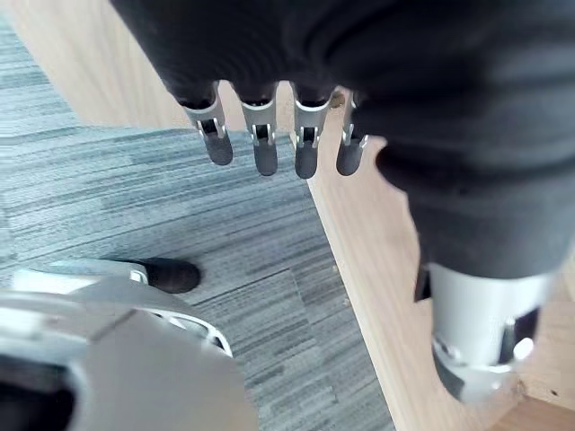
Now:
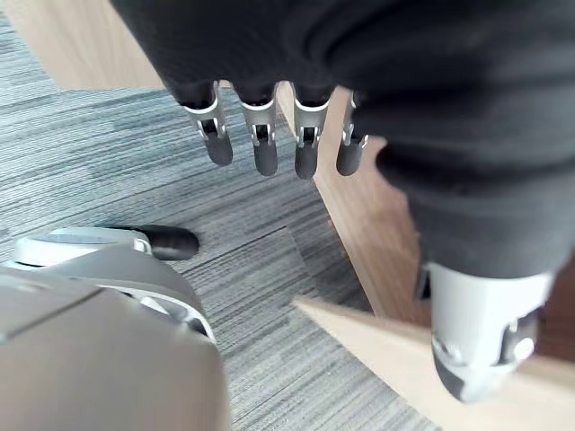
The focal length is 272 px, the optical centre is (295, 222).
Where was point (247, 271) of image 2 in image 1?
[245, 313]
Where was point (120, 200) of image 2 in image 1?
[128, 233]
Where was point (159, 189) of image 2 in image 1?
[167, 224]
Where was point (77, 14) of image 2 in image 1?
[106, 65]
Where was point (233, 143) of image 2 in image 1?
[245, 182]
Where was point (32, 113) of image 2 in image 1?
[56, 143]
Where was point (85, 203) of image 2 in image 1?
[94, 233]
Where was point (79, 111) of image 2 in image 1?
[101, 144]
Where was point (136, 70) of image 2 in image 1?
[158, 113]
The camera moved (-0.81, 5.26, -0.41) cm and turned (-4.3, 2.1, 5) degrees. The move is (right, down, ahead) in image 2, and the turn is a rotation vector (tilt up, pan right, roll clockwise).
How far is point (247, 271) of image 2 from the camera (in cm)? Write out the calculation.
Same point in image 1: (245, 313)
Lens distortion: small
Corrected for the turn = (245, 313) rotated by (4.3, -2.1, -5) degrees = (243, 296)
Parallax in y = 296 - 271 = 25 px
Pixels from centre = 296 - 222 = 74 px
Depth = (focal length * move down - pixels from centre * move ahead) / parallax = (272 * 5.26 - 74 * (-0.41)) / 25 = (1430.72 - (-30.34)) / 25 = 1461.06 / 25 = 58.4 cm
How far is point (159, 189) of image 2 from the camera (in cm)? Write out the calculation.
Same point in image 1: (167, 224)
Lens distortion: small
Corrected for the turn = (167, 224) rotated by (4.3, -2.1, -5) degrees = (154, 215)
Parallax in y = 215 - 189 = 26 px
Pixels from centre = 215 - 222 = -7 px
Depth = (focal length * move down - pixels from centre * move ahead) / parallax = (272 * 5.26 - (-7) * (-0.41)) / 26 = (1430.72 - 2.87) / 26 = 1427.85 / 26 = 54.9 cm
